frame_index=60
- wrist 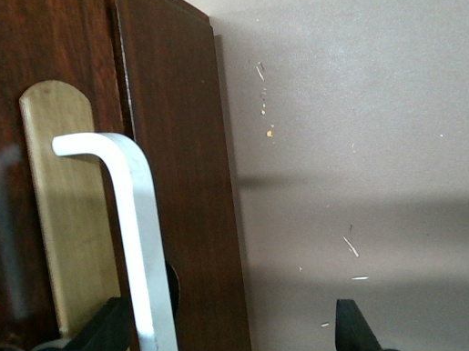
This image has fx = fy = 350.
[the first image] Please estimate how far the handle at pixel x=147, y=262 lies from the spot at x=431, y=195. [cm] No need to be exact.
The estimated distance from the spot at x=431, y=195 to the handle at pixel x=147, y=262 is 19 cm.
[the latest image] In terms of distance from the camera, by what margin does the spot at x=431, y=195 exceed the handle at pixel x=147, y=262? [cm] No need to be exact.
The depth of the spot at x=431, y=195 exceeds that of the handle at pixel x=147, y=262 by 10 cm.
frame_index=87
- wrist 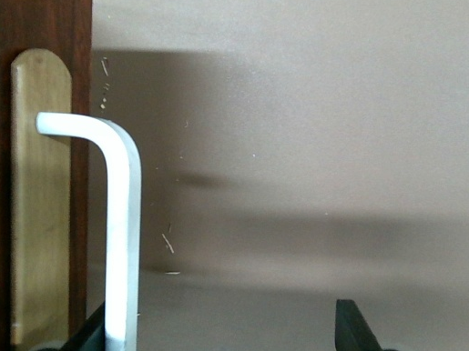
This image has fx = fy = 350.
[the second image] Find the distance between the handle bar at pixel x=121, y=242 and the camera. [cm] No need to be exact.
From the look of it, the handle bar at pixel x=121, y=242 is 12 cm from the camera.
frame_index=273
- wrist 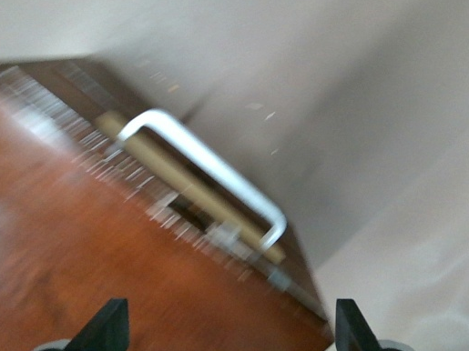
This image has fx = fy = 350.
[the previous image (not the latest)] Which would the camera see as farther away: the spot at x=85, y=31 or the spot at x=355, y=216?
For the spot at x=85, y=31 versus the spot at x=355, y=216, the deeper object is the spot at x=355, y=216.
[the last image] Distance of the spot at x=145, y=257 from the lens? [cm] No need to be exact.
Measured from the camera, the spot at x=145, y=257 is 27 cm away.
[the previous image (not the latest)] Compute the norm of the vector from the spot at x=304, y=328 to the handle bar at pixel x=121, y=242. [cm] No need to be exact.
Measured point to point, the spot at x=304, y=328 and the handle bar at pixel x=121, y=242 are 20 cm apart.
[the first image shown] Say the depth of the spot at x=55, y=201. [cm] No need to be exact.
The z-distance from the camera to the spot at x=55, y=201 is 13 cm.
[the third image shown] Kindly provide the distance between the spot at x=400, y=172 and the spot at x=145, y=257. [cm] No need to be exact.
Measured point to point, the spot at x=400, y=172 and the spot at x=145, y=257 are 37 cm apart.
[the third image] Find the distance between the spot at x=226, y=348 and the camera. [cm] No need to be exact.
The spot at x=226, y=348 has a depth from the camera of 30 cm.
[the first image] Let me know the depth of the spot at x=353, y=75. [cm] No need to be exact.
In camera coordinates, the spot at x=353, y=75 has a depth of 23 cm.
